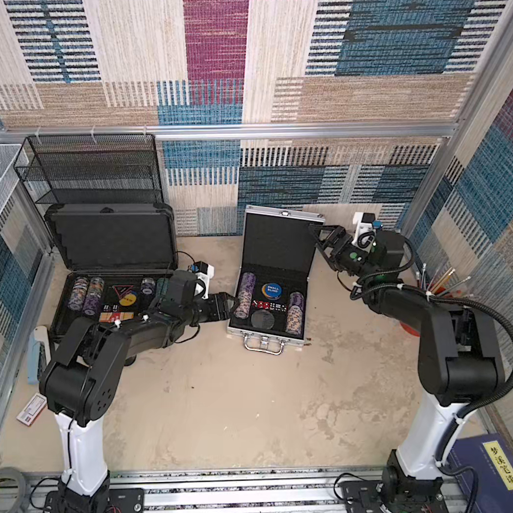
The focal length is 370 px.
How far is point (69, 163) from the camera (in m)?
1.04
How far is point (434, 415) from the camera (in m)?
0.57
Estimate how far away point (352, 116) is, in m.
0.96
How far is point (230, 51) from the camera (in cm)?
82.1
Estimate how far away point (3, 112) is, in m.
0.92
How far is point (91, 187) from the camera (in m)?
1.11
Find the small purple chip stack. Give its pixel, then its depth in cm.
(147, 286), 105.8 cm
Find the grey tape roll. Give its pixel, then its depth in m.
(17, 476), 0.771 m
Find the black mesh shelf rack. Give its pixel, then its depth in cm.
(70, 168), 105.5 cm
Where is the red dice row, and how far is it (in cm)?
(256, 303), 104.1 cm
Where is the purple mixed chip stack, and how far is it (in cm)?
(91, 303), 102.1 cm
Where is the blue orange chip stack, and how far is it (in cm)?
(75, 302), 102.2 cm
